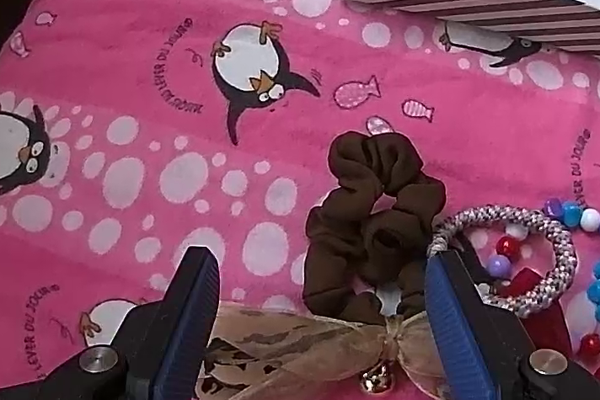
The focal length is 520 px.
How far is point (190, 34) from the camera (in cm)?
23.8
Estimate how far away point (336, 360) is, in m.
0.148
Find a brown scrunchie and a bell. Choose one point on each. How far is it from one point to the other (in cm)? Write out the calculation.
Brown scrunchie: at (351, 242), depth ≈ 18.0 cm
Bell: at (375, 382), depth ≈ 16.6 cm
Gap across the image ≈ 4.9 cm
Depth gap = 18.0 - 16.6 = 1.4 cm
Total distance = √(gap across the image² + depth gap²) = √(4.9² + 1.4²) = 5.1 cm
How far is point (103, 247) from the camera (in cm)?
18.9
